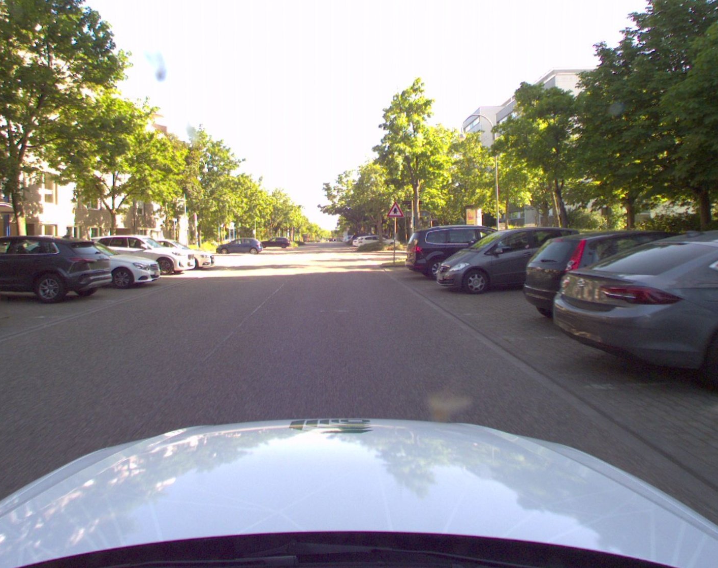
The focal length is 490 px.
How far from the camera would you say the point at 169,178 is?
1112 inches

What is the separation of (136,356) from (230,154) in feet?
130

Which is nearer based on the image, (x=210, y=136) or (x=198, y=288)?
(x=198, y=288)

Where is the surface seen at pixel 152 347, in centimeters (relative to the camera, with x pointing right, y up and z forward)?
(-295, -87, 689)

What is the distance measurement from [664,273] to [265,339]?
5.00 metres

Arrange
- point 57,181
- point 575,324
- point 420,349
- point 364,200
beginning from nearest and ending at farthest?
1. point 575,324
2. point 420,349
3. point 57,181
4. point 364,200

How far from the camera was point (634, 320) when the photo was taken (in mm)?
4812

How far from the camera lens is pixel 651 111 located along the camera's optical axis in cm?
1808

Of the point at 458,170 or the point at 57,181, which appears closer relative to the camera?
the point at 57,181

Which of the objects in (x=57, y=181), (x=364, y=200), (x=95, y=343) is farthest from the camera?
(x=364, y=200)

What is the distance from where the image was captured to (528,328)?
321 inches

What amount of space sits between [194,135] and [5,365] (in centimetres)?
4083

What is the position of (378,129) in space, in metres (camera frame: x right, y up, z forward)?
(0.92, 7.88, 24.96)

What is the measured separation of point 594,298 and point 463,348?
2.03 meters

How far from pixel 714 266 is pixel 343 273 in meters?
15.7

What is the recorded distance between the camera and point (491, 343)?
7.23 metres

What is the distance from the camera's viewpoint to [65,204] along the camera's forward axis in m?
31.3

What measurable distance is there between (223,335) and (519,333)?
450 centimetres

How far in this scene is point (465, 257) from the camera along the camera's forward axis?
41.8 ft

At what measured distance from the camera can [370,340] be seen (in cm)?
739

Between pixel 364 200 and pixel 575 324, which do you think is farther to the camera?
pixel 364 200

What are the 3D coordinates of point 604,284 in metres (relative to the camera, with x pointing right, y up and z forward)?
(2.41, 0.02, 5.13)

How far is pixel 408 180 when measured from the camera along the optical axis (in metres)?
27.7
